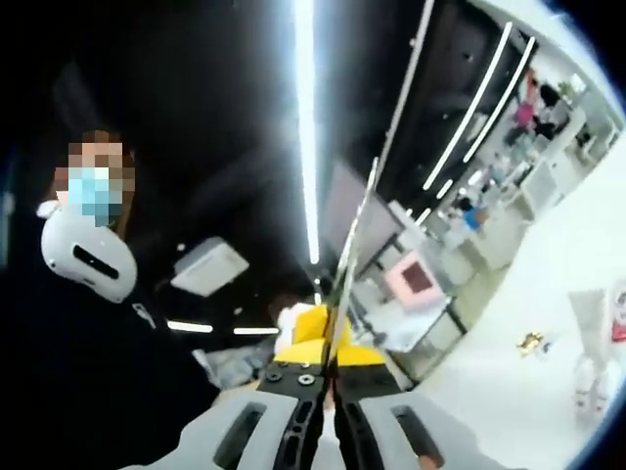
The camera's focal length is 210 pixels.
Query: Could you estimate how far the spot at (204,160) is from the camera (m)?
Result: 1.765 m.
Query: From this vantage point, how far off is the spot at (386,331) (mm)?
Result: 924 mm.
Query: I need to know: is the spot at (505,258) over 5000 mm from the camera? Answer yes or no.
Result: No.
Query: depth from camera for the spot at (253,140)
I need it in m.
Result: 1.968 m.
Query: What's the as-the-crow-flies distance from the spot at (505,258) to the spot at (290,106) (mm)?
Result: 3296 mm.
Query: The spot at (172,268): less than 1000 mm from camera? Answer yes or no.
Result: No.
